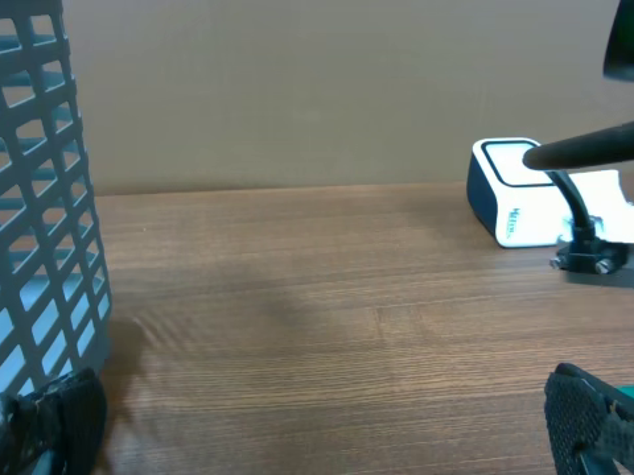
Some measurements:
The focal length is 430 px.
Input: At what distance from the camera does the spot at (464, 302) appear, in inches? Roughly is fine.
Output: 15 inches
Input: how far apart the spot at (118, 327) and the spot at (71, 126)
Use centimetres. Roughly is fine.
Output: 18 centimetres
